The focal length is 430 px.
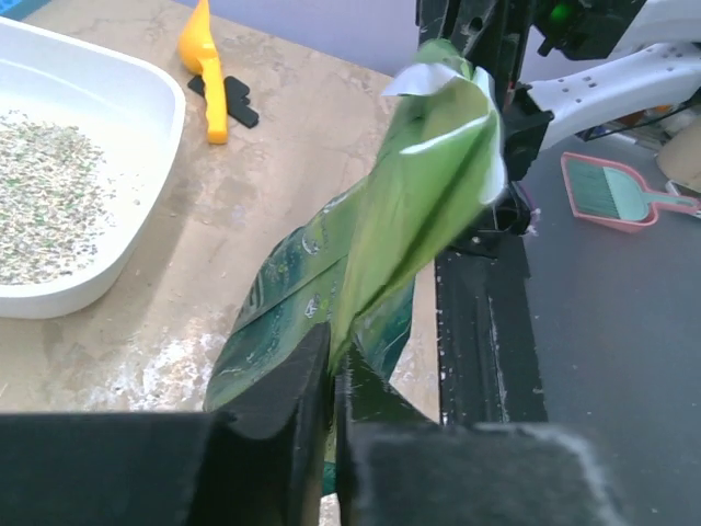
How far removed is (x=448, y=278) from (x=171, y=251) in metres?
0.291

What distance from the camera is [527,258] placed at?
1.759 ft

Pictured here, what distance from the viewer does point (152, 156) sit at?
45.3 cm

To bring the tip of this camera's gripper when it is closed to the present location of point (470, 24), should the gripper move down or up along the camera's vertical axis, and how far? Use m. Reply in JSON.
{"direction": "up", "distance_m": 0.167}

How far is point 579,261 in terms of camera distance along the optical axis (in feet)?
1.851

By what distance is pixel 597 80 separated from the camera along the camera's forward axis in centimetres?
45.6

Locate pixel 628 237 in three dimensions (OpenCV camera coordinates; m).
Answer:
(0.401, -0.043, 0.627)

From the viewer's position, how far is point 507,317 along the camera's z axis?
1.546 feet

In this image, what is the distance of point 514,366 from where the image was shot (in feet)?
1.431

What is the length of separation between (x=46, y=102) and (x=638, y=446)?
69.9 centimetres

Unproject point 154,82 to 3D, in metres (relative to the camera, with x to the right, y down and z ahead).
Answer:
(-0.199, -0.180, 0.415)

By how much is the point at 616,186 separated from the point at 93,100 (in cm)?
72.1

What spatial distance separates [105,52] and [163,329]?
0.275 m

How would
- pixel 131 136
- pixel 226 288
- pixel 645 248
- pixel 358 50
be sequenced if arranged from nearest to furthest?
pixel 226 288
pixel 131 136
pixel 645 248
pixel 358 50

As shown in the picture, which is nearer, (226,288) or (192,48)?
(226,288)

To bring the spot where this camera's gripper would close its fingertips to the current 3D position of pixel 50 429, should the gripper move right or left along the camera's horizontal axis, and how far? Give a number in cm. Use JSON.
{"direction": "left", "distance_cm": 1.6}

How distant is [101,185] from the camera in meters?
0.410

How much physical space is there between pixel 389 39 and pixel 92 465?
0.766 metres

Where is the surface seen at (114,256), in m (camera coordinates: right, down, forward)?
(-0.169, -0.007, 0.294)

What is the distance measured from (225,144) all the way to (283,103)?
4.76 inches

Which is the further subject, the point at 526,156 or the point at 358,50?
the point at 358,50

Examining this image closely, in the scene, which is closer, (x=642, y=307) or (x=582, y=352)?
(x=582, y=352)

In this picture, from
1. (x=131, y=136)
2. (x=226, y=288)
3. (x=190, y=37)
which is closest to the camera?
(x=226, y=288)

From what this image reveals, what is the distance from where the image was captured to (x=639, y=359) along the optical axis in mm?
493

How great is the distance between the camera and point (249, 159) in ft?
1.628

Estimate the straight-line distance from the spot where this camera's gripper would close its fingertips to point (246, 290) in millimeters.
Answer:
269

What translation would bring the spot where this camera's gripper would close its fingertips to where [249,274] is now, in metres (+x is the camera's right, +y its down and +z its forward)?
(-0.096, -0.017, 0.261)
